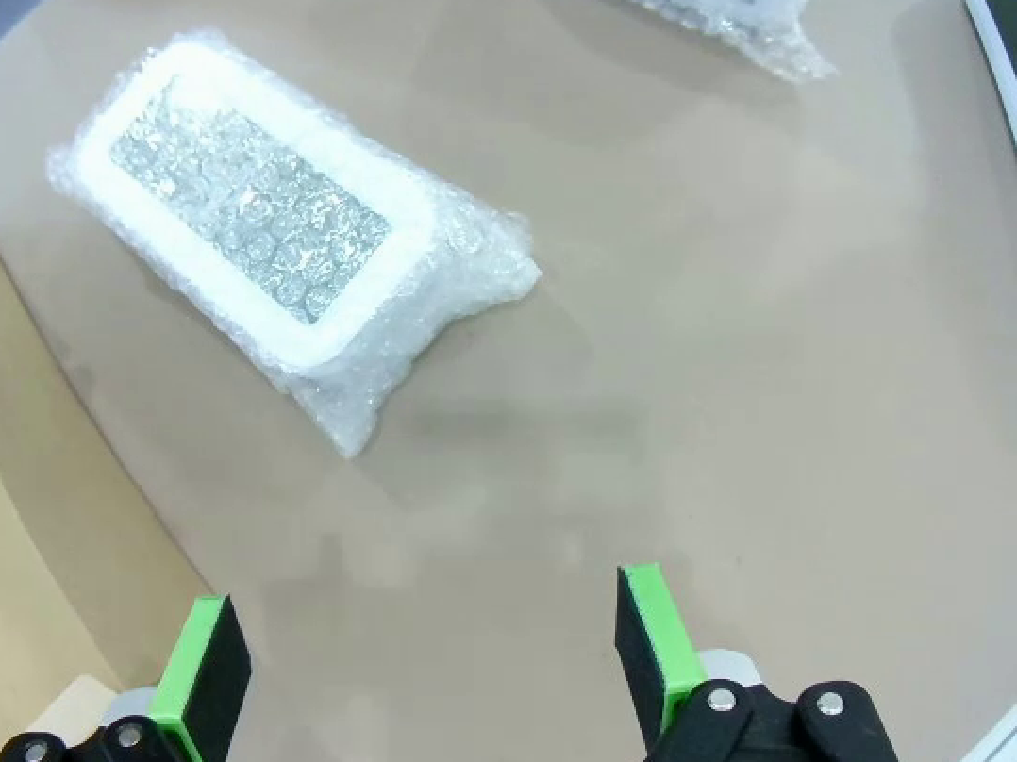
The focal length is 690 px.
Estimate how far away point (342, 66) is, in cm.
27.3
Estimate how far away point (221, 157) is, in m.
0.215
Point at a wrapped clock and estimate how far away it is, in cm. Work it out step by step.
Pixel: (253, 227)
Opposite edges: (204, 314), (367, 139)
Apparent size = √((367 − 204)² + (314 − 139)²) = 239 px
True size ≈ 7.7 cm
Distance from the camera = focal length × true size / apparent size = 690 × 7.7 / 239 = 22.2 cm
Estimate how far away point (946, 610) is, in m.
0.210
